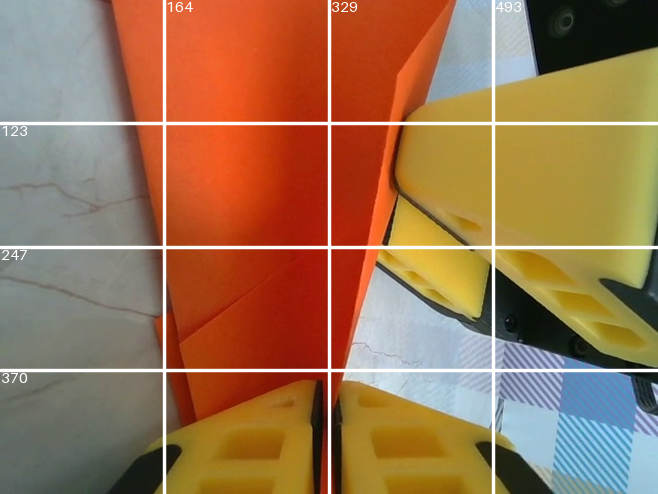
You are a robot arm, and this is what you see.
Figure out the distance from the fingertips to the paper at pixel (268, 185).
Roughly 5.1 cm
